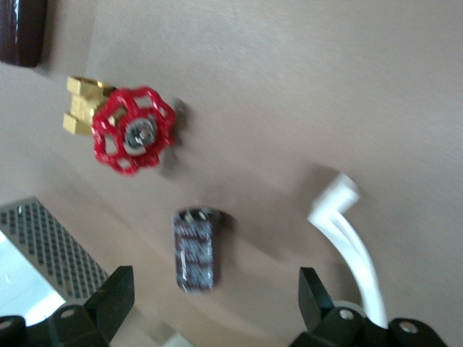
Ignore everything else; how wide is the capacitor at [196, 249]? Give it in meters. 0.029 m, roughly.
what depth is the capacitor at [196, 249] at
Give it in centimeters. Maybe 16.9 cm.
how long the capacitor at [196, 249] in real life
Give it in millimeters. I'd guess 52 mm.
